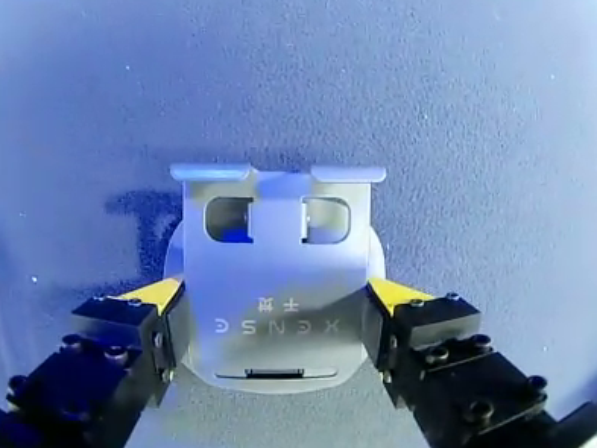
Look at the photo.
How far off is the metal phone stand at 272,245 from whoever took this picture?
It's about 10.2 centimetres away.

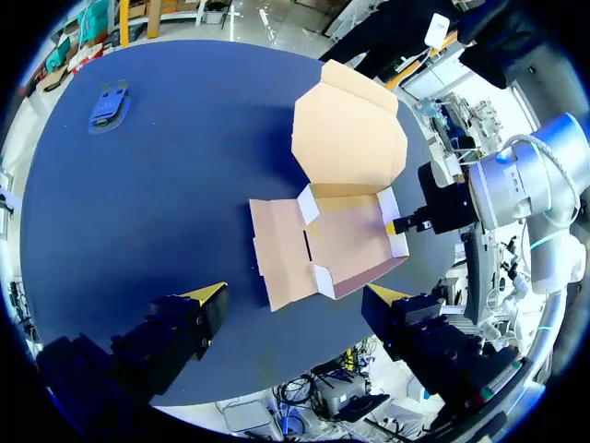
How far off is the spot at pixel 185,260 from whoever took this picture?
It's about 19.8 centimetres away.

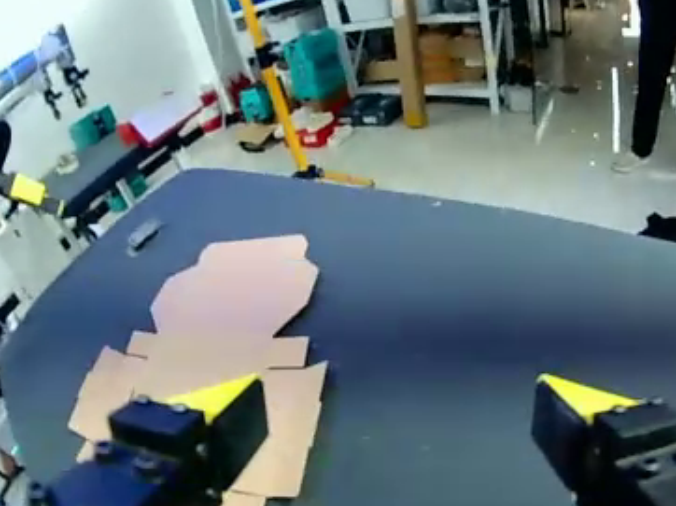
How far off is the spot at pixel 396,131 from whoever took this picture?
It's about 250.3 centimetres away.

